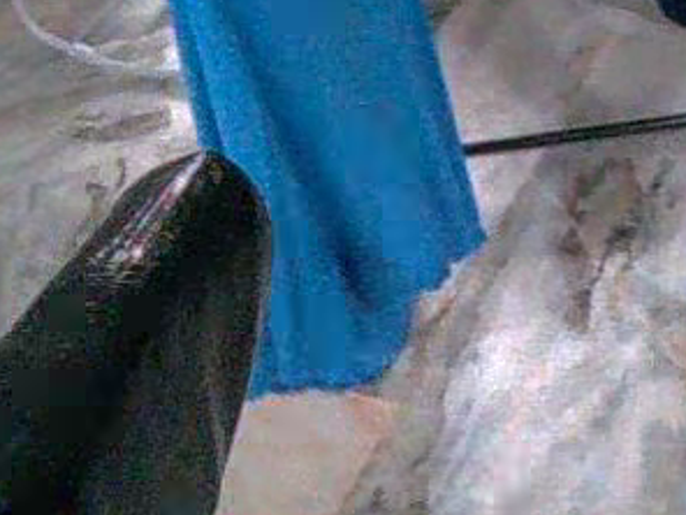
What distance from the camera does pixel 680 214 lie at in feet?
3.56

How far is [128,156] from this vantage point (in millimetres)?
1497

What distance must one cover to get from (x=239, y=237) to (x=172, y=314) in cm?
1.7

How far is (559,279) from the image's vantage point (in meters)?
1.06

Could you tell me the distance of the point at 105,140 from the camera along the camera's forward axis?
1548 millimetres

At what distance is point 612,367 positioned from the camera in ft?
3.13

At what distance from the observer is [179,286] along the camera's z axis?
0.08 meters

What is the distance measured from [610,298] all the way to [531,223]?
0.16 m

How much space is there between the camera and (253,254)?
0.316 feet

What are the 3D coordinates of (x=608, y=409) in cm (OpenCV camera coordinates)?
(26.7, 15.3, 92.1)

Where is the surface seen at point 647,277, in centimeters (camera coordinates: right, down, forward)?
(34.6, 2.3, 102.8)

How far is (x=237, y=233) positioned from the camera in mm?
92

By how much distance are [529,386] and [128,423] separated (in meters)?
0.93

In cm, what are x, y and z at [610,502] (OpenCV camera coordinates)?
(24.8, 22.7, 85.1)

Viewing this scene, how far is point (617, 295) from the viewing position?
1.02 meters

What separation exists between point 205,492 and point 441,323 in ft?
3.23
